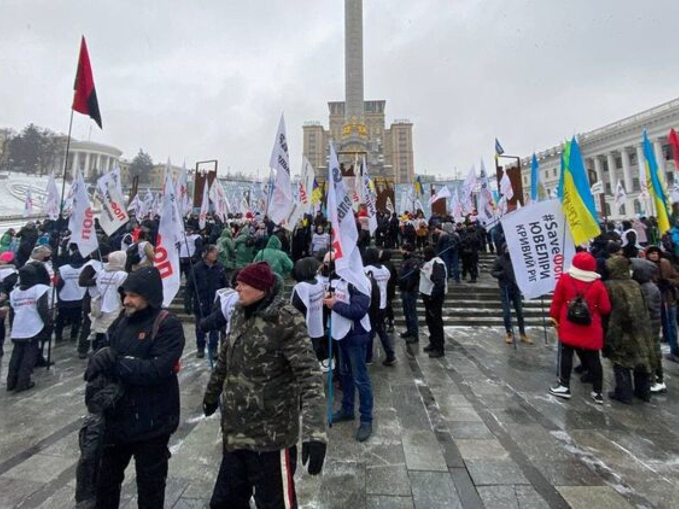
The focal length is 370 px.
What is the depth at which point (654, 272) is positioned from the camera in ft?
17.0

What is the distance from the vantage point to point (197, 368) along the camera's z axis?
19.5 ft

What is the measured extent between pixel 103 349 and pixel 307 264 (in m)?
2.22

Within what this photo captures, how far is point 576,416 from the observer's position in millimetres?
4286

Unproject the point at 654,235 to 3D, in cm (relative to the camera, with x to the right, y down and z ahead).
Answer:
(1104, -66, 1318)

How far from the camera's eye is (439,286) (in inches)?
260

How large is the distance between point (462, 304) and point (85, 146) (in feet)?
297

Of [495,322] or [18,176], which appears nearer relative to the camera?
[495,322]

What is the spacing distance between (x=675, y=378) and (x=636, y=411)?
74.9 inches

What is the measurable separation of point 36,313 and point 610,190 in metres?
64.2

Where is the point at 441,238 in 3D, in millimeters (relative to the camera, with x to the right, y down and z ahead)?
(2869, -447, 10470)

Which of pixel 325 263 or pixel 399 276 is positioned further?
pixel 399 276

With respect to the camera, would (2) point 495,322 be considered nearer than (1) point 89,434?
No

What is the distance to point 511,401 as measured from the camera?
471cm

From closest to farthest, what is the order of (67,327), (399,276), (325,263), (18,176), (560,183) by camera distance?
(325,263) → (560,183) → (399,276) → (67,327) → (18,176)

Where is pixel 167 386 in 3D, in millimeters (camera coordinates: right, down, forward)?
(-1116, 860, 2375)

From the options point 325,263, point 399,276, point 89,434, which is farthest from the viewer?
point 399,276

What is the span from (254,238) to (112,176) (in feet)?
11.4

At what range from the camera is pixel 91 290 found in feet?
22.5

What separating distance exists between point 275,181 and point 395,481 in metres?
6.41

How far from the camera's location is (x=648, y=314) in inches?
191

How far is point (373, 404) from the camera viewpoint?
4443mm

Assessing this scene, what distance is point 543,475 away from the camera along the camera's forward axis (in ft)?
10.2
